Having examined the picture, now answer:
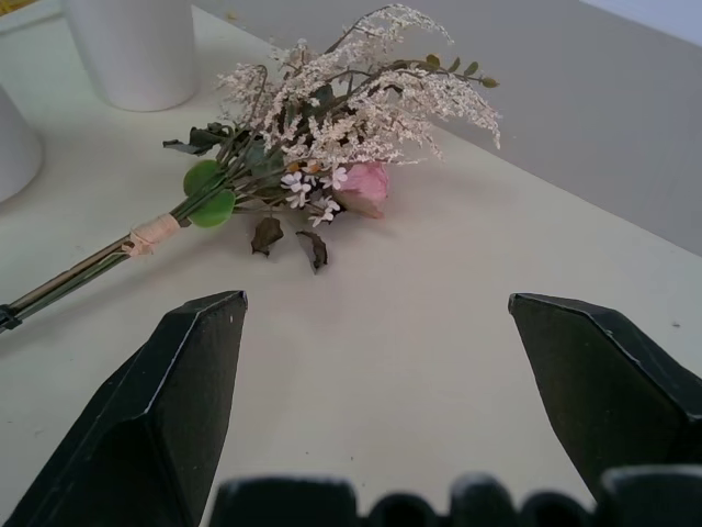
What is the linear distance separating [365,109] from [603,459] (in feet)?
0.678

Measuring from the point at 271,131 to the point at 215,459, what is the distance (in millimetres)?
200

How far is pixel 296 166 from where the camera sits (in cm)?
24.2

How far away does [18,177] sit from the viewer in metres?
0.247

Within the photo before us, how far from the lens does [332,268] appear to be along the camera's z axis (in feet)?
0.880

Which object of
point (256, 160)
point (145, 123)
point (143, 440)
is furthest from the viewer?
point (145, 123)

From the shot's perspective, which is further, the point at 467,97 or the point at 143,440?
the point at 467,97

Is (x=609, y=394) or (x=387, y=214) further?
(x=387, y=214)

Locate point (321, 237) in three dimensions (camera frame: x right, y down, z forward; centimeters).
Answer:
(-1.5, -1.6, 28.0)

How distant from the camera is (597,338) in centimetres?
7.1

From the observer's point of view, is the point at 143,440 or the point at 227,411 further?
the point at 227,411

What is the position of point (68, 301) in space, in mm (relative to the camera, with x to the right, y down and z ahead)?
(-146, 20, 227)

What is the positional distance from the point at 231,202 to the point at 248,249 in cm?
3.6

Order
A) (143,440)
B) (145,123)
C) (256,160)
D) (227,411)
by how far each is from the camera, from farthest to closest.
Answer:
1. (145,123)
2. (256,160)
3. (227,411)
4. (143,440)

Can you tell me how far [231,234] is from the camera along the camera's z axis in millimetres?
269

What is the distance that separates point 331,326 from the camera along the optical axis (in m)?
0.243

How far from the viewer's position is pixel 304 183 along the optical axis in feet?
0.810

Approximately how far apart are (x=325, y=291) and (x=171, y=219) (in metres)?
0.094

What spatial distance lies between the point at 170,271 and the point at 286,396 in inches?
3.93

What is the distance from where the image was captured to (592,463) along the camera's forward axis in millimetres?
74

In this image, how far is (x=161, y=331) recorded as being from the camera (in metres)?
0.072

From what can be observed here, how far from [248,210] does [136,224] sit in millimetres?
68

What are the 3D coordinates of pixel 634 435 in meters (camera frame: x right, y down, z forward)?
(0.044, 0.026, 0.065)
